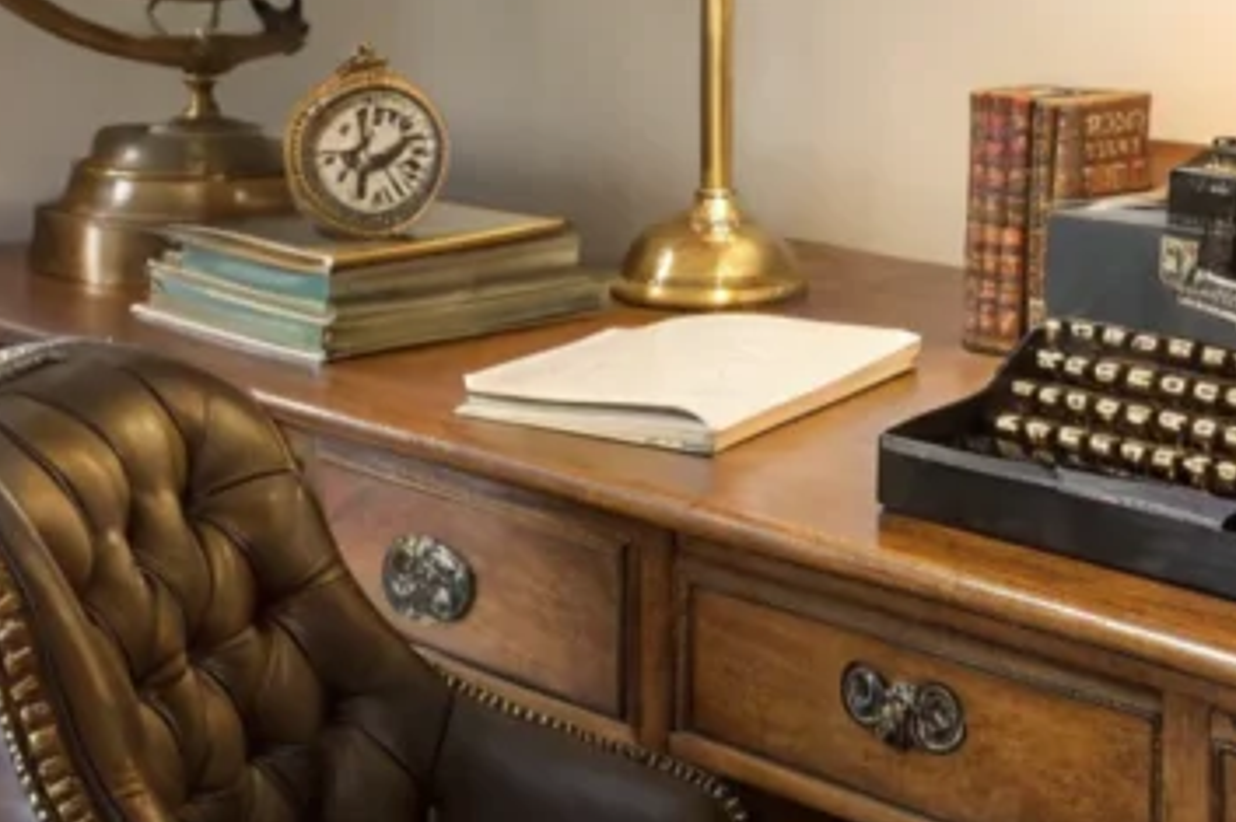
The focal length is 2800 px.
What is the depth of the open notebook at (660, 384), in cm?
235.2
